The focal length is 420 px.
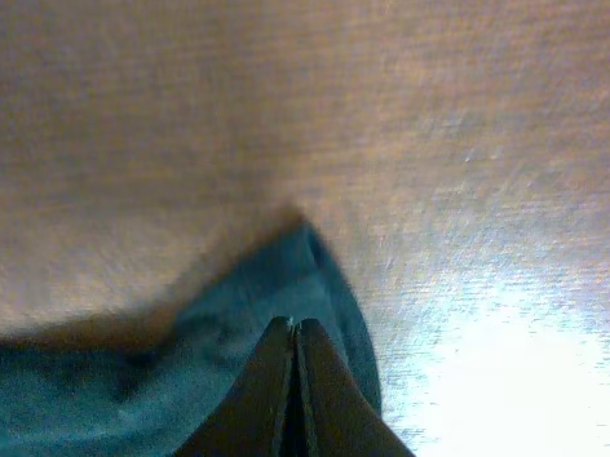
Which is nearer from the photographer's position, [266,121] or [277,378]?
[277,378]

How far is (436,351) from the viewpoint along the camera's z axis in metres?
0.130

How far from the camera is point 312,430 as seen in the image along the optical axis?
0.203ft

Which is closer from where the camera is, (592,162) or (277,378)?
(277,378)

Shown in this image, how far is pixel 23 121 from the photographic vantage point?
124 millimetres

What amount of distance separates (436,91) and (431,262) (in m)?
0.049

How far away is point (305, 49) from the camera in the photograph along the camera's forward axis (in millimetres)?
116

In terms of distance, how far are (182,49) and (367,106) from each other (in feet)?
0.180

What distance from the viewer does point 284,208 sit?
125 millimetres

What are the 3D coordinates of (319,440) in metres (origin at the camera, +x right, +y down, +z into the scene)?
(0.002, 0.030, 0.058)

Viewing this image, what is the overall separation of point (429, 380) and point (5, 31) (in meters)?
0.165

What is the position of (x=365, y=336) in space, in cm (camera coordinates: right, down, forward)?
(1.8, 3.3, 12.9)

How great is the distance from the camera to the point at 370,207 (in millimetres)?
123

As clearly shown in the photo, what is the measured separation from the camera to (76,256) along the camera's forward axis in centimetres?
13.1

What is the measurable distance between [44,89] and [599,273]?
172 mm

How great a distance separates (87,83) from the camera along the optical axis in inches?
4.76

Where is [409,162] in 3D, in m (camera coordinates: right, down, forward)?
(0.030, -0.019, 0.120)

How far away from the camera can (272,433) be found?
59 mm

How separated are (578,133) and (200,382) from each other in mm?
132

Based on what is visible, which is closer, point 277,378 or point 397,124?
point 277,378

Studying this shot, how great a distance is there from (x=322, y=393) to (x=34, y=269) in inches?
4.43
